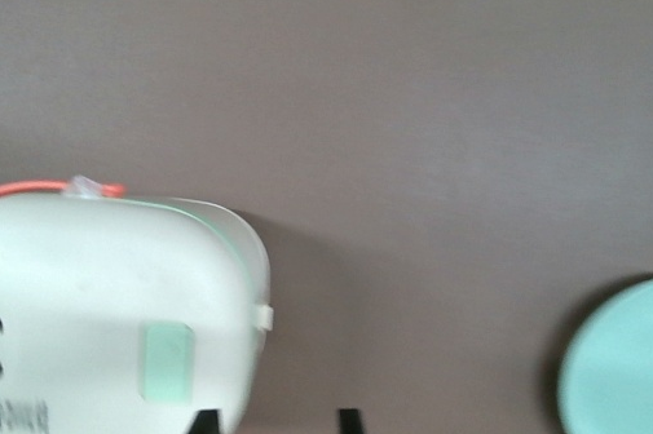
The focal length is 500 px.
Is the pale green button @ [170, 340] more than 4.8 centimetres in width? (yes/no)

no

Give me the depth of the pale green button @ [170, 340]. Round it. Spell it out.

twenty-six centimetres

